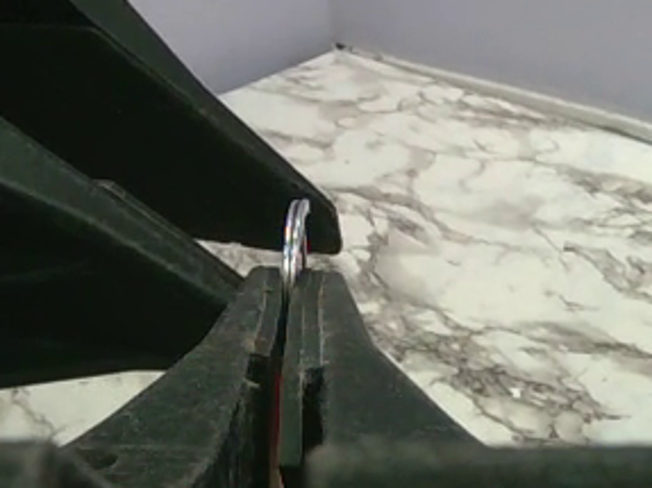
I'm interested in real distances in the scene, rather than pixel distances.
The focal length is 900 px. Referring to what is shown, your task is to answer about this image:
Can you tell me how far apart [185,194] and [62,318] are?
0.123ft

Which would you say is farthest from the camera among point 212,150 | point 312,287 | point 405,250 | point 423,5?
point 423,5

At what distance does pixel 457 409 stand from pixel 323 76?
1.606 feet

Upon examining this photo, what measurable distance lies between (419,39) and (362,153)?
0.230 m

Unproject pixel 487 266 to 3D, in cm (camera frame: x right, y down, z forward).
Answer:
(10.5, 1.4, 58.5)

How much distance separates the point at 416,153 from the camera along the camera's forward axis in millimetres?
726

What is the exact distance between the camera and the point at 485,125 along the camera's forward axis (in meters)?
0.762

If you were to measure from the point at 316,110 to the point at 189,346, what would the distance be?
67.0cm

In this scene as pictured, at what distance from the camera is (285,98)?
2.767 feet

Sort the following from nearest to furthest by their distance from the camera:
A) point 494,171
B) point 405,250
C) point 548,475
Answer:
1. point 548,475
2. point 405,250
3. point 494,171

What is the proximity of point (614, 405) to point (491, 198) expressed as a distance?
0.222m

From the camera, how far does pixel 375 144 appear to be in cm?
74.8

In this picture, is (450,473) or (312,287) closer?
(450,473)

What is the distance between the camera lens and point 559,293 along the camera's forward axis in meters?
0.553

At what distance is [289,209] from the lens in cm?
18.0

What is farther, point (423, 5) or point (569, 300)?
point (423, 5)

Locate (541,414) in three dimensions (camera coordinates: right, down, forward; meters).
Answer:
(0.111, 0.087, 0.468)

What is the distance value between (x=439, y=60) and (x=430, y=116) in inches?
5.40

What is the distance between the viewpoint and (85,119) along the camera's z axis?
0.184 m

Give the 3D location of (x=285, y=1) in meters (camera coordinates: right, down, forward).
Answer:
(-0.043, -0.258, 0.935)

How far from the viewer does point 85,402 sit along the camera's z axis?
0.504 metres

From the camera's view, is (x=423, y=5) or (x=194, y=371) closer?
(x=194, y=371)

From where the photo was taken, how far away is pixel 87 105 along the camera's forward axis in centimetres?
18.1
